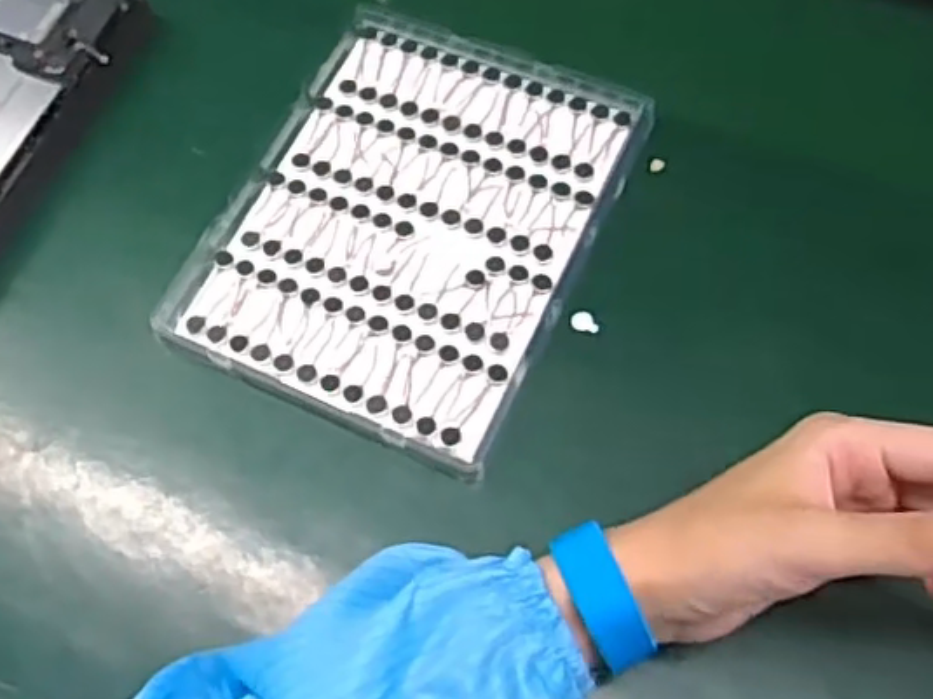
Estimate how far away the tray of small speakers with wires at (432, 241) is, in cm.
48.5
